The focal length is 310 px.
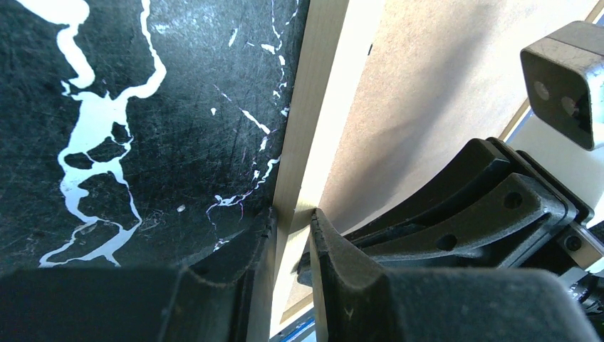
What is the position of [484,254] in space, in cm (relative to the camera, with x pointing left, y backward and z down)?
(-8.5, -13.7, 3.6)

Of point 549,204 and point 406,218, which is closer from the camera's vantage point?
point 549,204

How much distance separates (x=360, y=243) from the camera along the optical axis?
0.169 metres

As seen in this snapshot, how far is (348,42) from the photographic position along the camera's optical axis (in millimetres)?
93

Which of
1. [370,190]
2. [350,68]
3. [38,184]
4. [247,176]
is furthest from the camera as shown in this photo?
[370,190]

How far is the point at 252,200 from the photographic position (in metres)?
0.135

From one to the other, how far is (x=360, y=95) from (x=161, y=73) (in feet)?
0.274

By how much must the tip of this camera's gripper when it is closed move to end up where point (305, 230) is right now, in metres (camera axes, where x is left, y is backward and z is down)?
(-0.007, -0.004, 0.010)

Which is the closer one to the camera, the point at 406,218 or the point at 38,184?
the point at 38,184

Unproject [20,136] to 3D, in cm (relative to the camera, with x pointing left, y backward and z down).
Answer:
(5.9, -6.5, -0.8)

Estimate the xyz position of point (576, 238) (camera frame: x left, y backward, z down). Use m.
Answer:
(-0.109, -0.118, 0.025)

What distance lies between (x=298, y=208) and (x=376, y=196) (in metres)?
0.108

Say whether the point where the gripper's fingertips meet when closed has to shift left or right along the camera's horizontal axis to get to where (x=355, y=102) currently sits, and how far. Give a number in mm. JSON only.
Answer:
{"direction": "right", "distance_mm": 28}

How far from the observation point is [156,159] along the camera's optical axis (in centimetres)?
9.1

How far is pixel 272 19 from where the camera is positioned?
86 mm

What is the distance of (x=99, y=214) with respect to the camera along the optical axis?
0.295 ft

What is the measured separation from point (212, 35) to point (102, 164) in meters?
0.045

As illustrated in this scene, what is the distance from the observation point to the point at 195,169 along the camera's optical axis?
0.337 ft

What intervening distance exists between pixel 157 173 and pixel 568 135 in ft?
0.570

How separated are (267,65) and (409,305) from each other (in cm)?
8.2

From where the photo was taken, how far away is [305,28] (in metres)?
0.095

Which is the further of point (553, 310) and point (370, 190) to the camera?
point (370, 190)

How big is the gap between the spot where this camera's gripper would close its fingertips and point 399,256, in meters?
0.057

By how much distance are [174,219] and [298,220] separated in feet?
0.180

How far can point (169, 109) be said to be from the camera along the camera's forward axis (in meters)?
0.083

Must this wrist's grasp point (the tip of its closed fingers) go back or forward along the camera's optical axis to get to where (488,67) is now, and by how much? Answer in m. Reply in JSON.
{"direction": "forward", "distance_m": 0.058}

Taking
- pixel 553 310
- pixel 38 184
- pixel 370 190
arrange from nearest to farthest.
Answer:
pixel 553 310
pixel 38 184
pixel 370 190
